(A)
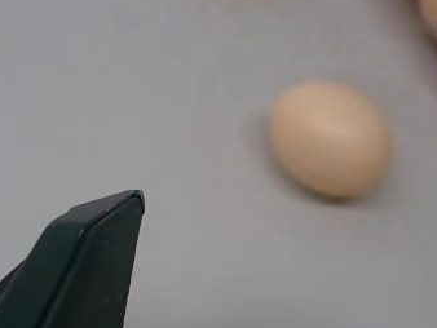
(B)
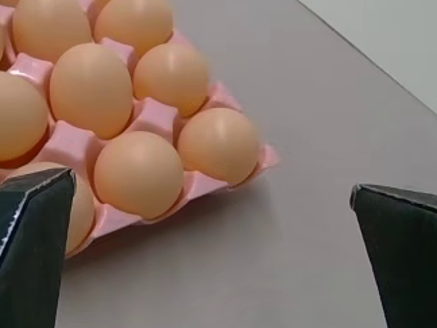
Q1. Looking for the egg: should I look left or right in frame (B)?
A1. Left

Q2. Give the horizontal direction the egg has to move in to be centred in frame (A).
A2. Left

